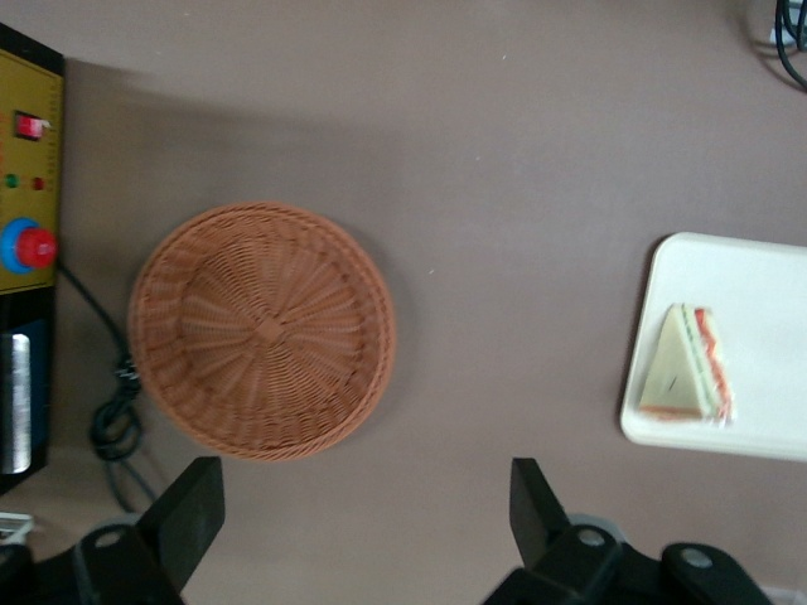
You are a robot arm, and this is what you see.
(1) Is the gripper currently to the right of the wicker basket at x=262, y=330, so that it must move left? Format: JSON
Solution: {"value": true}
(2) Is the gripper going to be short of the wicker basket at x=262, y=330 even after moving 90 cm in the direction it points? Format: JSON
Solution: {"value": false}
